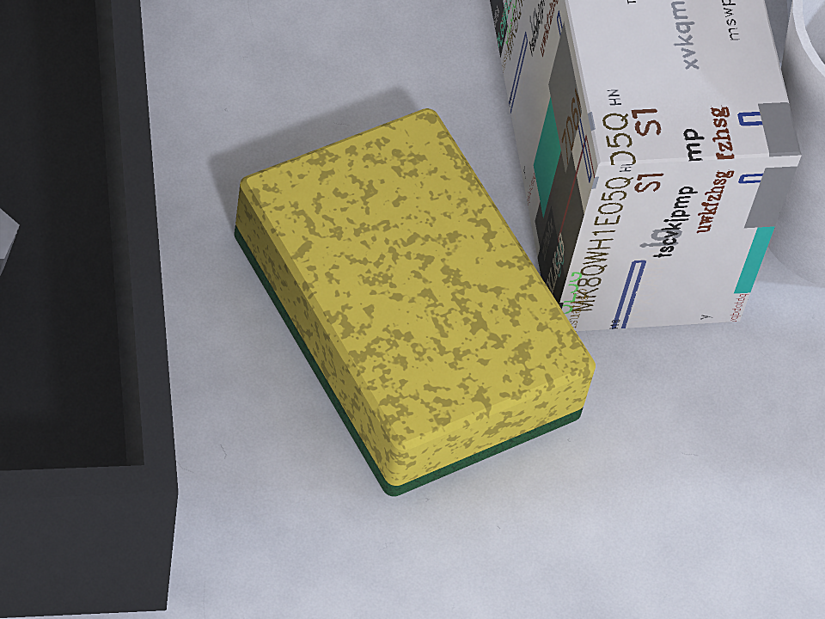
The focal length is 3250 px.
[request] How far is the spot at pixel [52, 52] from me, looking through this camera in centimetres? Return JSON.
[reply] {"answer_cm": 108.6}
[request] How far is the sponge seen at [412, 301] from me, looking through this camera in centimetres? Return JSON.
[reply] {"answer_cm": 101.4}
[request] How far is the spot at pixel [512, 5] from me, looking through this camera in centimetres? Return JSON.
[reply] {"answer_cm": 108.2}
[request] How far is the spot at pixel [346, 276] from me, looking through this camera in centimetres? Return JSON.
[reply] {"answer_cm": 101.7}
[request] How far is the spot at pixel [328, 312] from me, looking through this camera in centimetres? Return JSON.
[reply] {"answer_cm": 100.9}
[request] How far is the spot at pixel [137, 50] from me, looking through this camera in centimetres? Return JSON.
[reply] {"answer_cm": 100.1}
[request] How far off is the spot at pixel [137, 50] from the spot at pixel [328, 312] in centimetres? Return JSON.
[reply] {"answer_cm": 10.0}
